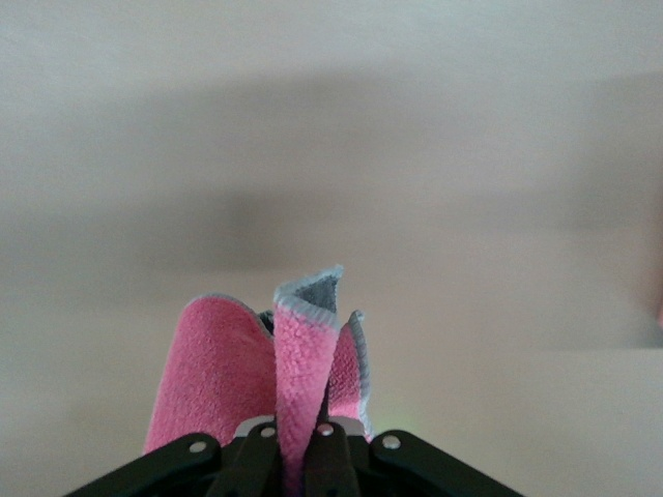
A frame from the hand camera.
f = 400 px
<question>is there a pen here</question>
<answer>no</answer>
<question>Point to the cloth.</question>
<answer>(x=260, y=367)</answer>
